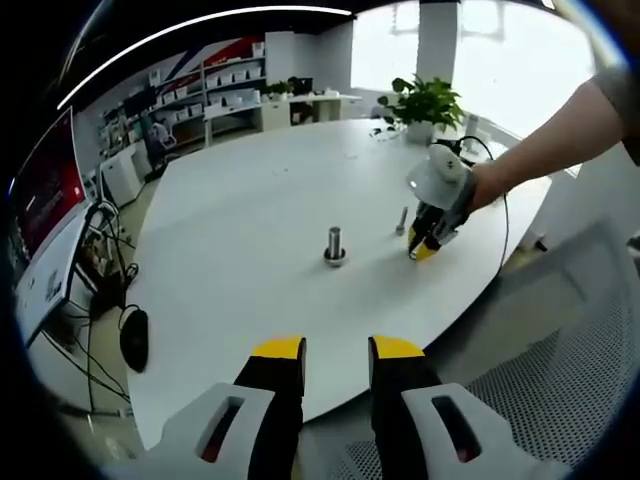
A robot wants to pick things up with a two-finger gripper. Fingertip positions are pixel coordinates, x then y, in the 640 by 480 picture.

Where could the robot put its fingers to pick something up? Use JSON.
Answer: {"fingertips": [[317, 246], [351, 245]]}

